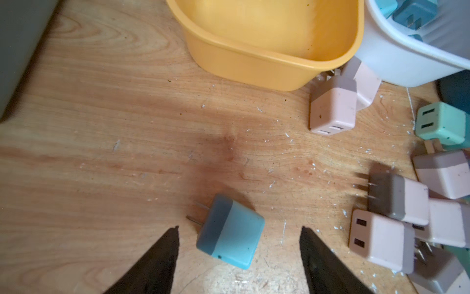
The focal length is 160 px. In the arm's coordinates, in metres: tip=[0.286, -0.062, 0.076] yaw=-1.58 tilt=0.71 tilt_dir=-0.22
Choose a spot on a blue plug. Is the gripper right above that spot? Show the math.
Blue plug: pixel (230, 234)
Where the gripper would land: (230, 222)
Error right in the image ≈ 0.000 m
Error up in the image ≈ -0.008 m
Image right, in the arm's axes = (cos(yaw), sin(yaw)) = (cos(-1.58), sin(-1.58)) = (-0.009, -1.000)
Image up, in the arm's axes = (-sin(yaw), cos(yaw)) = (1.000, -0.009)
Move = error right * image right + error up * image up = 0.000 * (-0.009, -1.000) + (-0.008) * (1.000, -0.009) = (-0.008, 0.000) m
Goal = tip + move = (0.286, -0.062) + (-0.008, 0.000) = (0.278, -0.062) m
Length of the move = sqrt((-0.008)^2 + 0.000^2) = 0.008 m
Lined up (within 0.02 m)? 0.008 < 0.02, so yes
